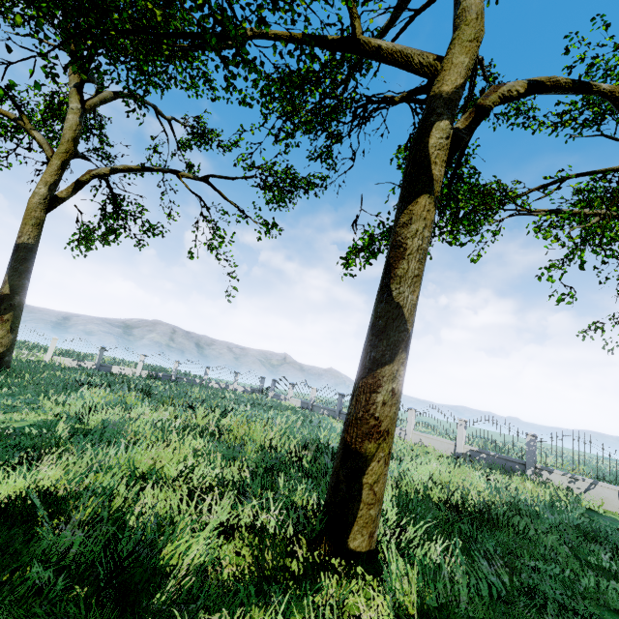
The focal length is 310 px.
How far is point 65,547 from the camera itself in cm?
379

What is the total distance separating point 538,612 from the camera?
14.6 ft

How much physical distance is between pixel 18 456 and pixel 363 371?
7.02 meters

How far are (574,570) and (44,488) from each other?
9712mm

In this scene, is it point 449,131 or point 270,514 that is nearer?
point 270,514

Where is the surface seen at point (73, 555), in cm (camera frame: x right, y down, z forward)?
(-259, 270, 339)

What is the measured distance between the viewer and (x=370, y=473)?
4.89 metres

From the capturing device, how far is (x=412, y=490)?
8.66 metres

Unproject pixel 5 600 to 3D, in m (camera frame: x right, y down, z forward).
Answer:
(-2.79, 2.67, 2.84)

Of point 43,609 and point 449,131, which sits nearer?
point 43,609

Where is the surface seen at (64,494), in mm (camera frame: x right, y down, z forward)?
(-3859, 2915, 4871)

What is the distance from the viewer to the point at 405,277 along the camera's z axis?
5340 mm

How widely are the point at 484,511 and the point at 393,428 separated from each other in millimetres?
5592

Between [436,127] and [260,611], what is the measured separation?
7.77m

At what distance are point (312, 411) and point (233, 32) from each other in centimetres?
2415

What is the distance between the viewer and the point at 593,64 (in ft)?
59.2

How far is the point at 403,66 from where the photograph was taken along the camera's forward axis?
745cm

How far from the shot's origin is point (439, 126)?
5.88 meters

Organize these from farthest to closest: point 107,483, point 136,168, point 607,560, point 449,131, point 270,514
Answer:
point 136,168
point 607,560
point 449,131
point 107,483
point 270,514

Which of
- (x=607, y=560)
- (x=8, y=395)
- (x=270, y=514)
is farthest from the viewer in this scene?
(x=8, y=395)

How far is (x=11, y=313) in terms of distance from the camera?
51.0ft

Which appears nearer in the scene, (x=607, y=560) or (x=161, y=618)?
(x=161, y=618)

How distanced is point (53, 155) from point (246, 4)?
1610 centimetres
